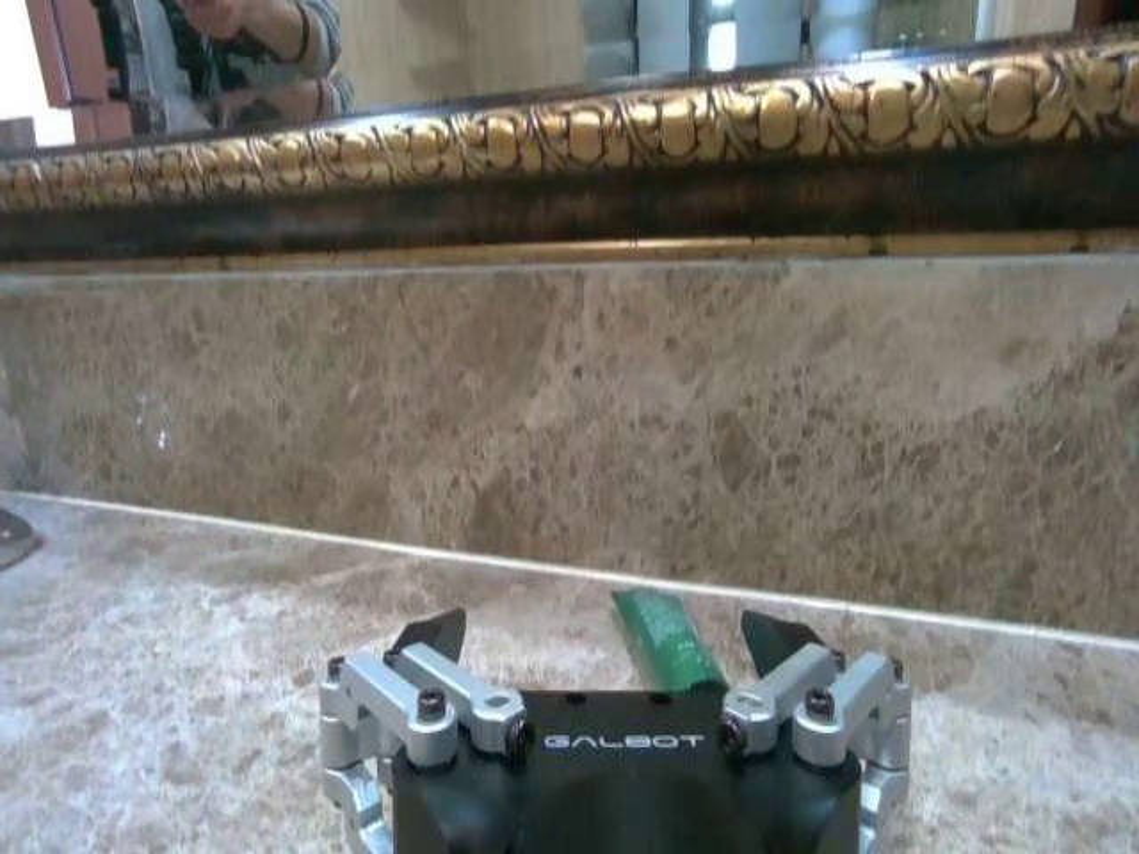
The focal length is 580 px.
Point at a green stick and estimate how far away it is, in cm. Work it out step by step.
Position in the image: (664, 639)
Endpoints: (633, 656), (694, 626)
Size in pixels = √((694 - 633)² + (656 - 626)²) = 68 px
Actual size ≈ 2.9 cm
Distance = focal length · actual size / size in pixels = 580 · 2.9 / 68 = 24.7 cm
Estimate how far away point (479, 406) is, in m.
0.310
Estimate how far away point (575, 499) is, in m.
0.305
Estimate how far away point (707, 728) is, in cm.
13.1
